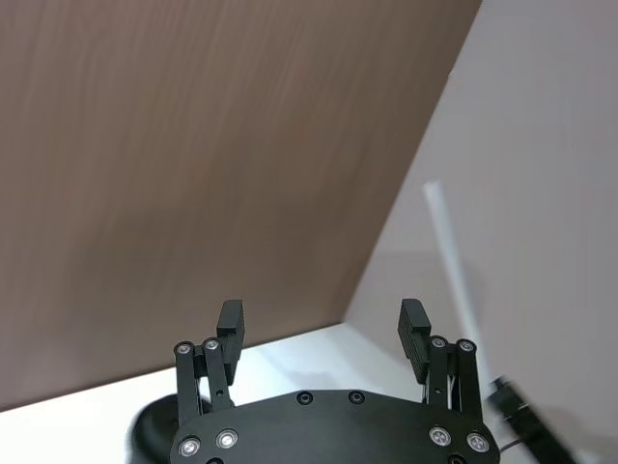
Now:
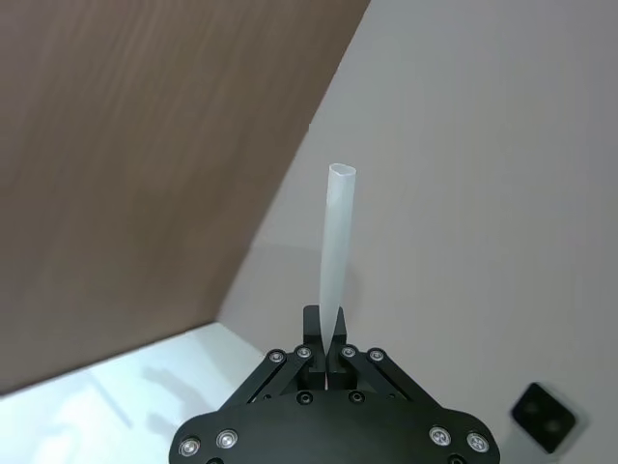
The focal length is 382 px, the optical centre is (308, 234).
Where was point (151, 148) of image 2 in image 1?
[290, 167]
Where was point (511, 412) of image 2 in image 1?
out of view
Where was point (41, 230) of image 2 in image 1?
[218, 233]
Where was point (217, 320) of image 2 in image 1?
[344, 321]
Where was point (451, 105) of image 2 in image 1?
[571, 97]
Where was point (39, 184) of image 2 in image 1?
[218, 198]
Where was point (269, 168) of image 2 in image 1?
[386, 179]
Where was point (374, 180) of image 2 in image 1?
[491, 181]
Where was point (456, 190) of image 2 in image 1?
[584, 183]
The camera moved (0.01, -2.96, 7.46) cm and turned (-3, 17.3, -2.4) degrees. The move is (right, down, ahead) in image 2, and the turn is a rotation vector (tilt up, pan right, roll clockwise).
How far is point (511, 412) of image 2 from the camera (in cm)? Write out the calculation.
Same point in image 1: out of view, so can't triangulate
Depth by eye: about 64.9 cm
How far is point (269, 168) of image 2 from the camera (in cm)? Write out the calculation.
Same point in image 1: (386, 179)
Lens distortion: small
Without the rotation = (386, 179) rotated by (3, -17.3, 2.4) degrees = (272, 160)
Parallax in y = 160 - 168 = -8 px, too small to triangulate
Depth by eye: about 71.8 cm
